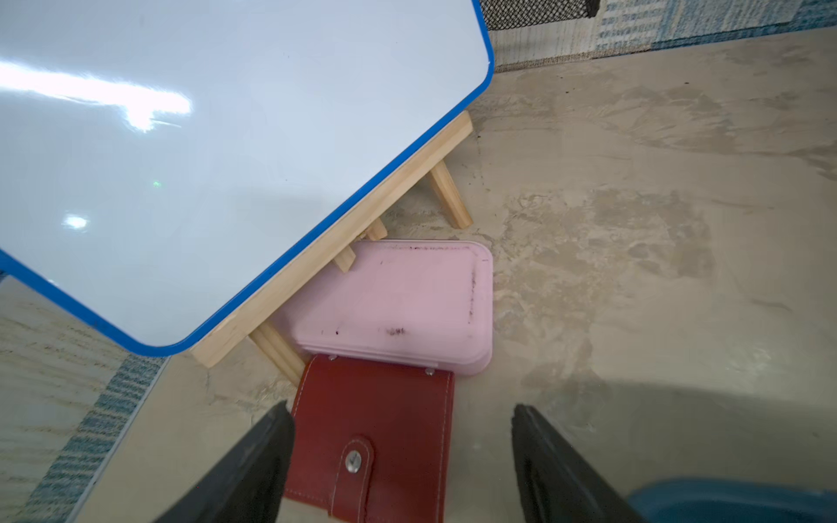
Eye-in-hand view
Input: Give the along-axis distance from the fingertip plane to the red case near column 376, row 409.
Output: 6.0 centimetres
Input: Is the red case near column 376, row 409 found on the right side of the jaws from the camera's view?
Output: No
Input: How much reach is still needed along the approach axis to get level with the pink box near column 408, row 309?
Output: 10.3 centimetres
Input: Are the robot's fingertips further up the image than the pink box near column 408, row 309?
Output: No
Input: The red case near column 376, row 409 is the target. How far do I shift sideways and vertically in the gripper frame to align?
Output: Left 1.9 centimetres, down 7.5 centimetres
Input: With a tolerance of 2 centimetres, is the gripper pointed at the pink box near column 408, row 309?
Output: No
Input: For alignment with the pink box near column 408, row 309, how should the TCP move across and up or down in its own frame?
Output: Right 0.1 centimetres, down 3.6 centimetres
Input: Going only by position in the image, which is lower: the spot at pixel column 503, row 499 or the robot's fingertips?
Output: The spot at pixel column 503, row 499
